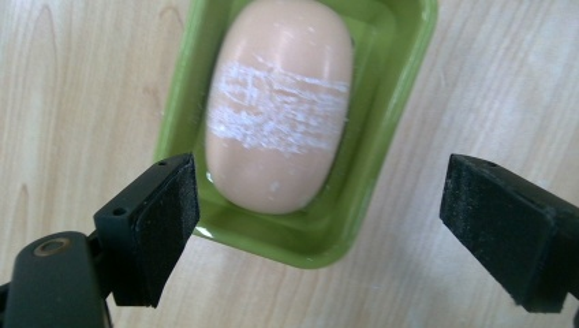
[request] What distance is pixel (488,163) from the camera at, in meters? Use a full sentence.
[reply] The camera is separated from pixel (488,163) by 0.086 meters.
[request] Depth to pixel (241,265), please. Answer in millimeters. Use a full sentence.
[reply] Seen from the camera, pixel (241,265) lies at a depth of 166 millimeters.
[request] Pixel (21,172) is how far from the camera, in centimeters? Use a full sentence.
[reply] The z-distance from the camera to pixel (21,172) is 16.1 centimeters.
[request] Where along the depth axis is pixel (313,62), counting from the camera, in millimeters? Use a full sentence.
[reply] Pixel (313,62) appears at a camera distance of 109 millimeters.
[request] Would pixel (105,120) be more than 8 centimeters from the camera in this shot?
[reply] Yes
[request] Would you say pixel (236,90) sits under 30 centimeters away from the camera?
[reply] Yes
